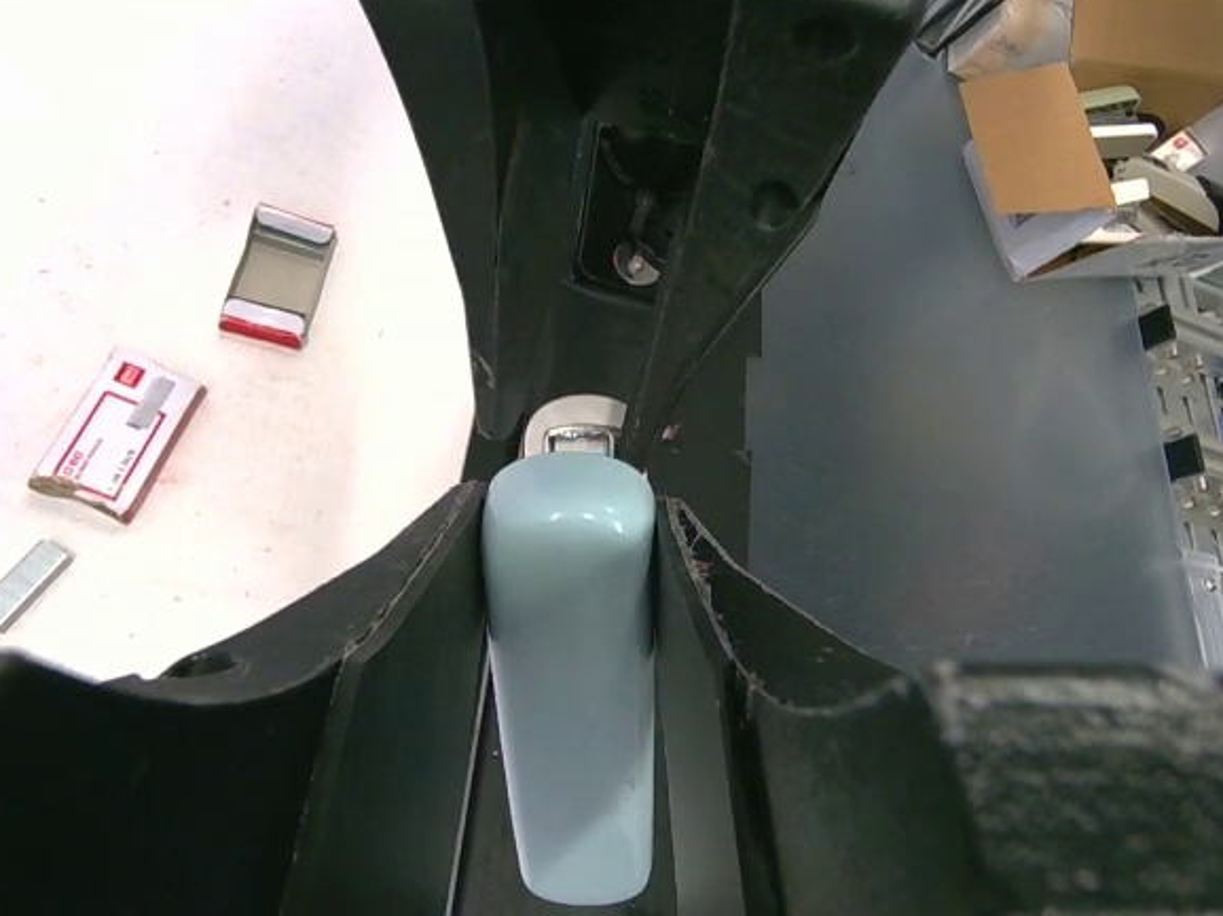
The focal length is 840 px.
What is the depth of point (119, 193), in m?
0.398
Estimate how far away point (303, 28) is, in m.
0.474
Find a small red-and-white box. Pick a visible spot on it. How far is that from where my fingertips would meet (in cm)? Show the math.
Where the fingertips would meet: pixel (568, 513), depth ~ 14.9 cm
Small red-and-white box: pixel (108, 451), depth ~ 34.5 cm
Forward = object depth - fingertip depth = 34.5 - 14.9 = 19.6 cm
Right of the fingertips ~ -19.9 cm
Down from the fingertips ~ -0.3 cm
Straight-line distance = sqrt(forward**2 + right**2 + down**2) = sqrt(19.6**2 + (-19.9)**2 + (-0.3)**2) = 27.9 cm
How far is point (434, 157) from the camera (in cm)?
14.4
